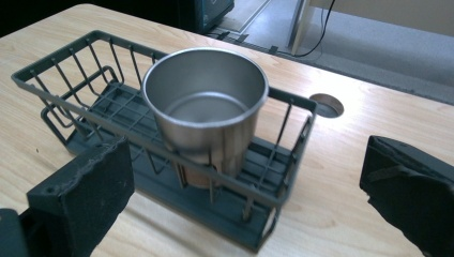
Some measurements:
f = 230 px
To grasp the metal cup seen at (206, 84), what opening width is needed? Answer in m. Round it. 0.08 m.
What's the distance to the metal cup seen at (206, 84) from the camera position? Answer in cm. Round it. 19 cm.
